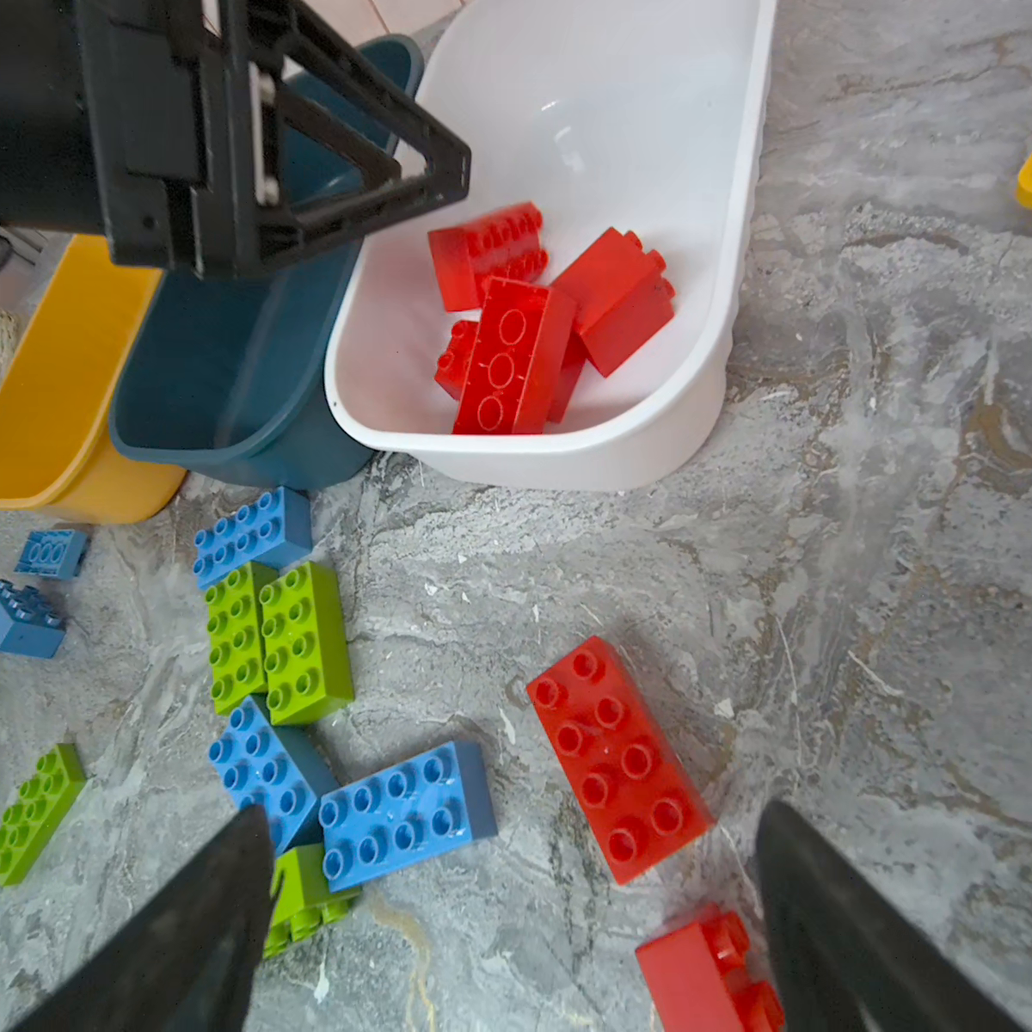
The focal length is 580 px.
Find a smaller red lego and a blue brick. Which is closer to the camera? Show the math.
Smaller red lego: at (485, 248), depth ~ 24.9 cm
Blue brick: at (416, 811), depth ~ 20.9 cm
Compare the depths: 20.9 < 24.9
Closer: blue brick
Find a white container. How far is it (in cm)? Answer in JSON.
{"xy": [599, 101], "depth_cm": 31.0}
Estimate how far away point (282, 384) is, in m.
0.360
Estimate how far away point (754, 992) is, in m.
0.150
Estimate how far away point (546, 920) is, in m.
0.194
